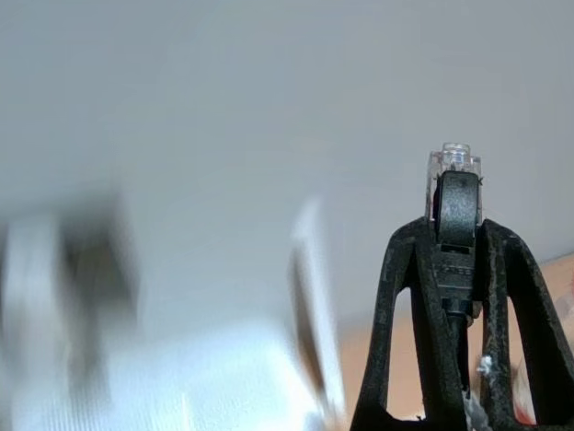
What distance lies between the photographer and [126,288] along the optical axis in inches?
16.68

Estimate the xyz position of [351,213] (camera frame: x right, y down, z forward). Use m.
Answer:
(0.050, -0.002, 0.456)

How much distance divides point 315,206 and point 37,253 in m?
0.18

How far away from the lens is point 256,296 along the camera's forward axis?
465mm

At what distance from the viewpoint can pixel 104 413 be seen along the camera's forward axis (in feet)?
1.53

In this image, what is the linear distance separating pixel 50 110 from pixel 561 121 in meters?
0.38

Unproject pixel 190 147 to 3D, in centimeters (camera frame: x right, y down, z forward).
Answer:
(-5.7, -4.1, 39.1)

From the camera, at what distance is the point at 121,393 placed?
46.6 centimetres

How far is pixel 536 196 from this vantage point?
1.681 feet

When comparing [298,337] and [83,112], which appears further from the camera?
[298,337]

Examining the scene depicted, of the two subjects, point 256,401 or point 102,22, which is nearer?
point 102,22

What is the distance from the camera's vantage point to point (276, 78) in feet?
1.27

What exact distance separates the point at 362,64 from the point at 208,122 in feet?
0.35

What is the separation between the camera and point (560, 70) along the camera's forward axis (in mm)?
460

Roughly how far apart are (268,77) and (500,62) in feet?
0.59

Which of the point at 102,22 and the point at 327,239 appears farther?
the point at 327,239

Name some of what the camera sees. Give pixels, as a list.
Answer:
- ethernet cable (453, 194)

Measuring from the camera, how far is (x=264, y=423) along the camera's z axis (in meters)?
0.46
